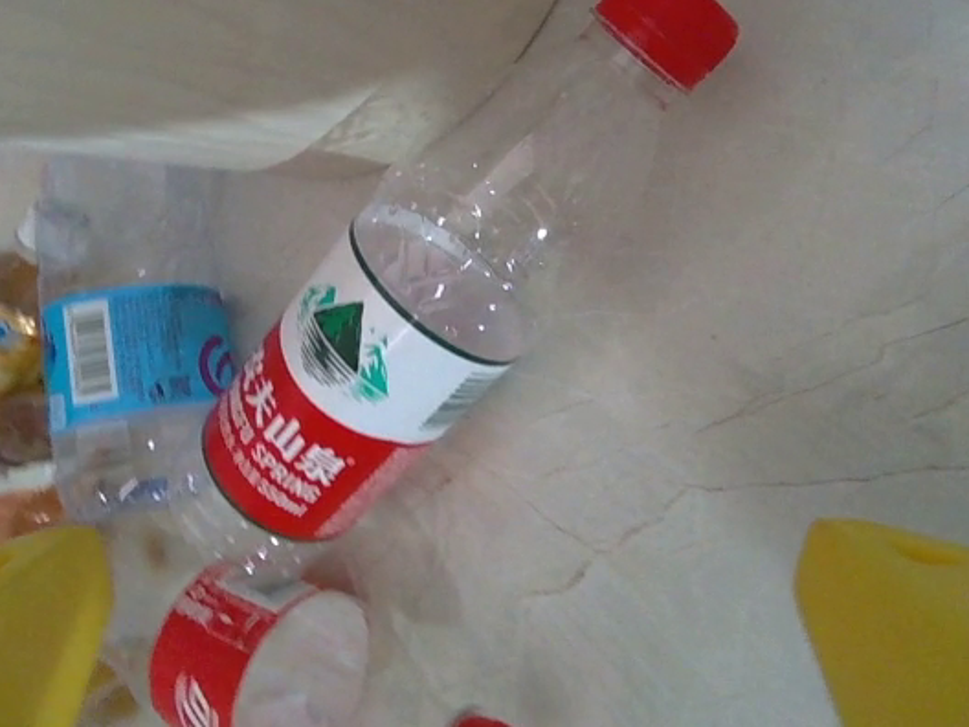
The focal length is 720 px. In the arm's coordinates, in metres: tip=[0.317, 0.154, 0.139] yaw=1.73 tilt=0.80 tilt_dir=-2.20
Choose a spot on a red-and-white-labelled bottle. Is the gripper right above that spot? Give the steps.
Red-and-white-labelled bottle: at (393, 342)
Spot straight below the gripper: (726, 445)
Offset right in the picture ≈ -0.065 m
Offset up in the picture ≈ 0.029 m
Picture right, in the arm's axes = (cos(yaw), sin(yaw)) = (cos(1.73), sin(1.73)) = (-0.159, 0.987)
Picture up, in the arm's axes = (-sin(yaw), cos(yaw)) = (-0.987, -0.159)
Move = offset right × picture right + offset up × picture up = -0.065 × (-0.159, 0.987) + 0.029 × (-0.987, -0.159) = (-0.018, -0.069) m
Goal = tip + move = (0.317, 0.154) + (-0.018, -0.069) = (0.299, 0.085) m
Length of the move = √((-0.018)² + (-0.069)²) = 0.071 m
Lined up (within 0.02 m)? 0.071 ≥ 0.02, so no
